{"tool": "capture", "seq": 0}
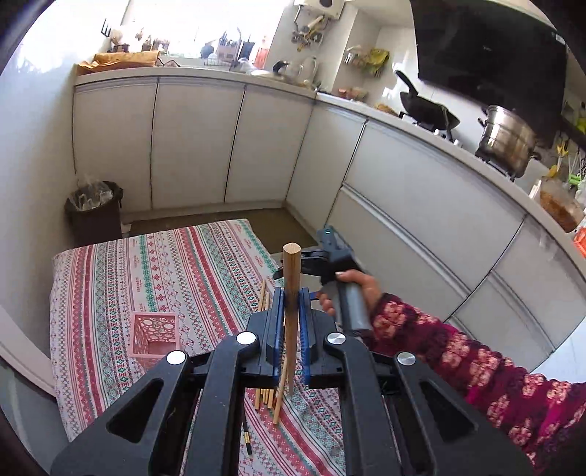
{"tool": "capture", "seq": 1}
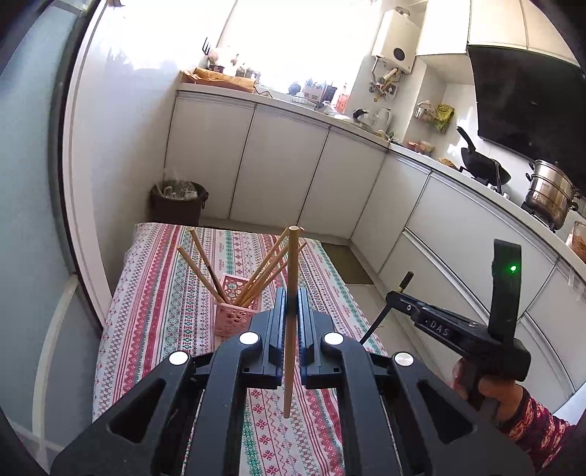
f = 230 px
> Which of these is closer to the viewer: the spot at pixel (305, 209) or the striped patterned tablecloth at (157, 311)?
striped patterned tablecloth at (157, 311)
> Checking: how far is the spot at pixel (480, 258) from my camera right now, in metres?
0.634
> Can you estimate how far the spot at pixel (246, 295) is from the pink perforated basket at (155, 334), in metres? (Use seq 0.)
0.229
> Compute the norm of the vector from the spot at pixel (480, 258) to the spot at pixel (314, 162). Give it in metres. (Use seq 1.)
0.940
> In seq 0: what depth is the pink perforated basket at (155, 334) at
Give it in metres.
0.314
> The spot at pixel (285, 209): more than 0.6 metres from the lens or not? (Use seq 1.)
Yes
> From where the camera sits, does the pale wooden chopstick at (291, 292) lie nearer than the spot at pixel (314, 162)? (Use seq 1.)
Yes
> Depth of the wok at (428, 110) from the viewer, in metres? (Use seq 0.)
0.737
